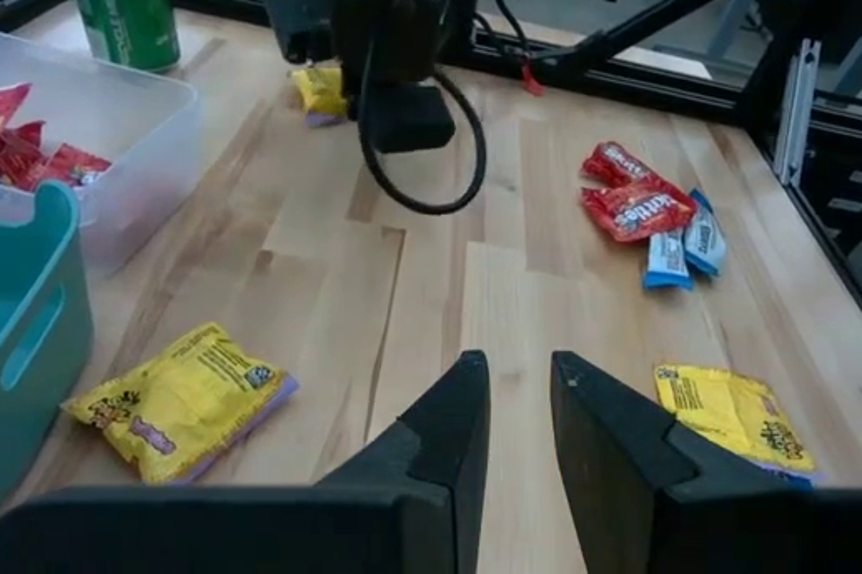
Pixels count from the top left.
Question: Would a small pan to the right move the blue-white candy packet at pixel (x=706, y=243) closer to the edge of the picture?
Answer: no

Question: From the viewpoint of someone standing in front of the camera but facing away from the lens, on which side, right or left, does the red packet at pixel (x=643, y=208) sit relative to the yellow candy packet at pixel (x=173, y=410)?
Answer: right

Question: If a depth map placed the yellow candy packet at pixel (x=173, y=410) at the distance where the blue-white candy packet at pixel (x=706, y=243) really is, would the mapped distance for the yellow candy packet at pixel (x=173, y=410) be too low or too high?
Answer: too high

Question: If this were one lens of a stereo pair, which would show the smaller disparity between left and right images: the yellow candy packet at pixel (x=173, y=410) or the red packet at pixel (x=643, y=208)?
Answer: the red packet

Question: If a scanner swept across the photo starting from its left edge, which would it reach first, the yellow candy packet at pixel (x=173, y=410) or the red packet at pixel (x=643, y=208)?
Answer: the yellow candy packet

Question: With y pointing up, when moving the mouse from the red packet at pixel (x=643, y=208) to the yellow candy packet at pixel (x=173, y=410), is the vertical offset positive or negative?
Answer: negative

